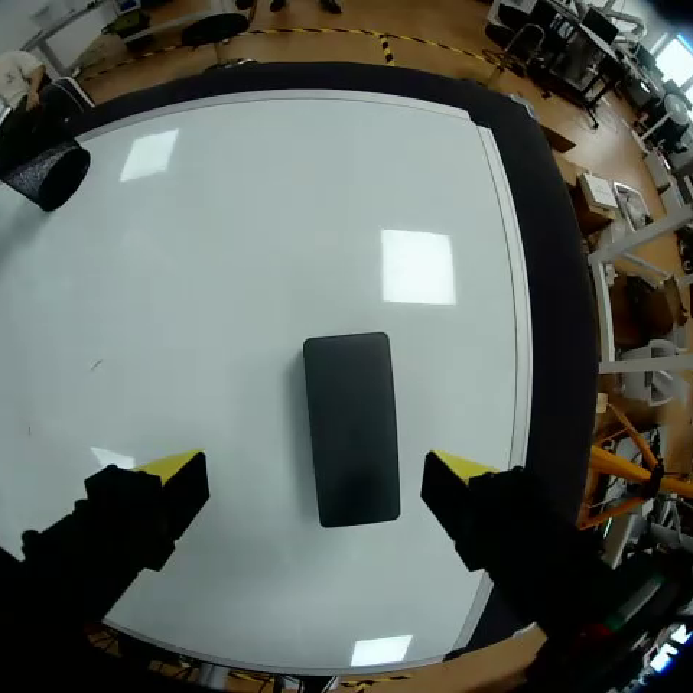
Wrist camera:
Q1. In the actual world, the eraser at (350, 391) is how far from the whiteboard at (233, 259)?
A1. about 12.4 centimeters

